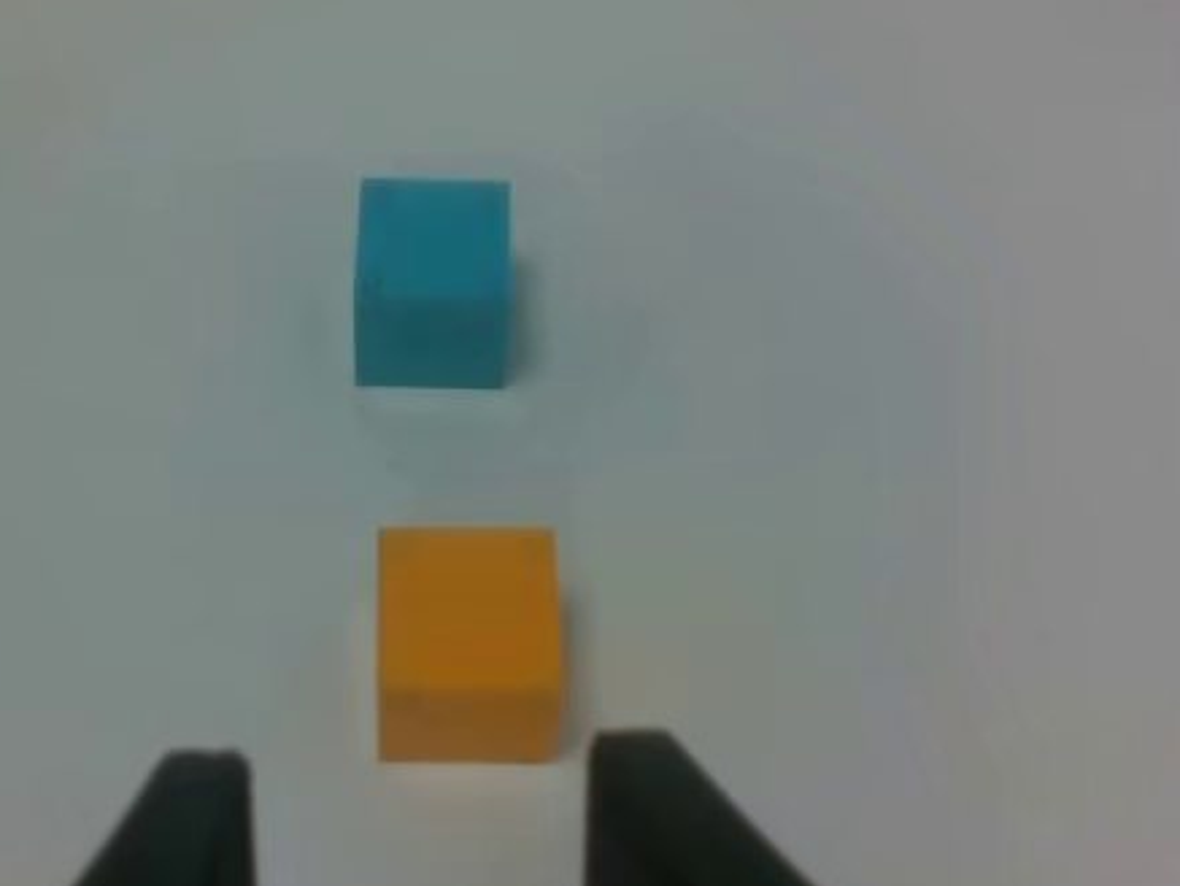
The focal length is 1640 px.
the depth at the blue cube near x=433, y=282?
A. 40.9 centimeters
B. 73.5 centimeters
A
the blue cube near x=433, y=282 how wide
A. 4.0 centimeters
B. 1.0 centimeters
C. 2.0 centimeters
A
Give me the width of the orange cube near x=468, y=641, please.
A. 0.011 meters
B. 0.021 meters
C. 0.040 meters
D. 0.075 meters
C
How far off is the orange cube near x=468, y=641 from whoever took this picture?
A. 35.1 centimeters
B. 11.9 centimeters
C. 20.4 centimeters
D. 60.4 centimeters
A
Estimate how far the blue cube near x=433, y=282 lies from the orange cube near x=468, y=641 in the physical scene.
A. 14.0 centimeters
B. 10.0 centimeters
B
